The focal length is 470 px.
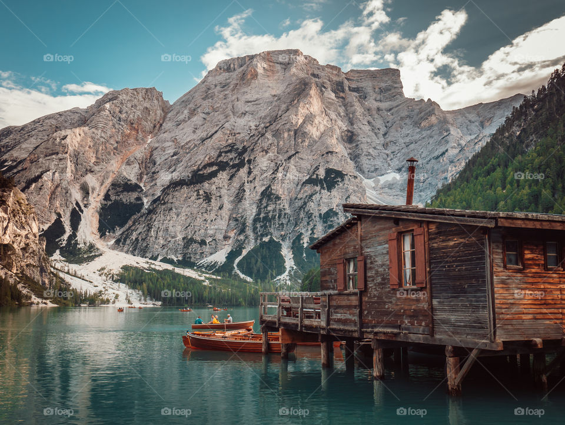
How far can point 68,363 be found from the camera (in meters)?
39.8

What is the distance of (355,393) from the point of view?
27.1 meters

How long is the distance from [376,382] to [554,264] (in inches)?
478

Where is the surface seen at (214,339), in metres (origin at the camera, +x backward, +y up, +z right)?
(-45.06, -12.28, -6.57)

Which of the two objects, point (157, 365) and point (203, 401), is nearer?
point (203, 401)

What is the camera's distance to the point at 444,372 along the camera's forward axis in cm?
3328

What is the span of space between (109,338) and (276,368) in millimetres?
35756

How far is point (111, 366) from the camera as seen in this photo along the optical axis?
127 ft

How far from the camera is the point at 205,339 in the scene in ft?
152

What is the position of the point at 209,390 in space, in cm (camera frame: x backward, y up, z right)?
(-2853, -1087, -448)

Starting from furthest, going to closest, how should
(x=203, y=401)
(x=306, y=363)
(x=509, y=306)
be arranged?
(x=306, y=363)
(x=203, y=401)
(x=509, y=306)

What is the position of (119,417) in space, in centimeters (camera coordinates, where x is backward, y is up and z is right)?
(-2209, -970, -771)

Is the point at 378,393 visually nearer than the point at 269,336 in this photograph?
Yes

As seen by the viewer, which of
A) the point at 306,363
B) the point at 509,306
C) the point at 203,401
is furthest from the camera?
the point at 306,363

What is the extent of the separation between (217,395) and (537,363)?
18081mm

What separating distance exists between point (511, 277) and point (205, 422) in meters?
15.4

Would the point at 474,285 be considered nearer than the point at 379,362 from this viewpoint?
Yes

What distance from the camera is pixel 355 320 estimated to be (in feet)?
95.2

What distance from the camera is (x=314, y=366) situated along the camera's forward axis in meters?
37.1

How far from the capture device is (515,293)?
69.5ft

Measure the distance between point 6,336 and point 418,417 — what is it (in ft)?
193

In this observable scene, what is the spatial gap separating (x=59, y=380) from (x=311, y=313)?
1839cm

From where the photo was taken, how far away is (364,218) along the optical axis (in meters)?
29.2
